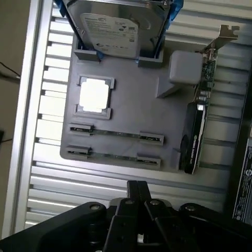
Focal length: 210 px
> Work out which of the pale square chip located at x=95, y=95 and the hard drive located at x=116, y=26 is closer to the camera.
The hard drive.
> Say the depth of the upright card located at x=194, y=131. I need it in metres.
0.257 m.
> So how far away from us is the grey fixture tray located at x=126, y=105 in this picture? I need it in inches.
12.9 in.
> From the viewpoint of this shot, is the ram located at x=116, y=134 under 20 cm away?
No.
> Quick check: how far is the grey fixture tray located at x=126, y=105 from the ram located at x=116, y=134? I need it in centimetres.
4.9 cm.
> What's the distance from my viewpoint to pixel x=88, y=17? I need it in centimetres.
21.2 cm.
